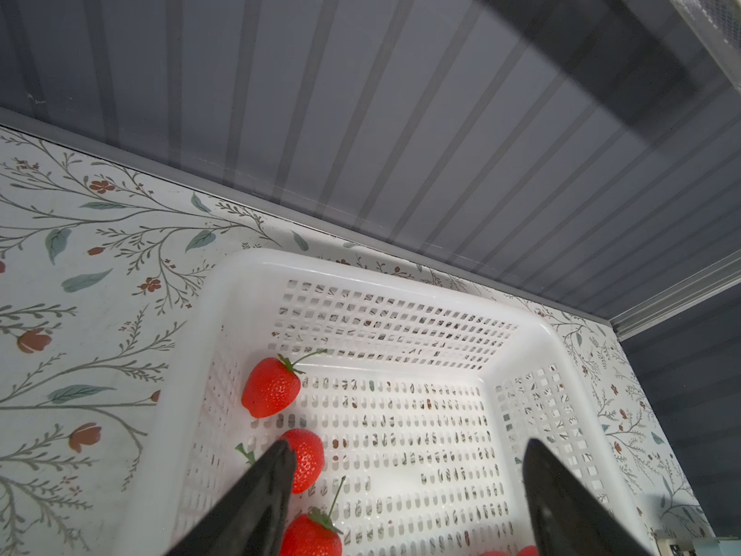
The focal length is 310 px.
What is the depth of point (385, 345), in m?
0.31
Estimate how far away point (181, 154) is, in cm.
35.6
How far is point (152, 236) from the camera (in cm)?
29.0
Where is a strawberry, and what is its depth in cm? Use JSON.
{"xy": [272, 390], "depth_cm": 24.2}
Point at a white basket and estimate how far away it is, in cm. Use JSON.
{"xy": [444, 377], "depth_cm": 36.9}
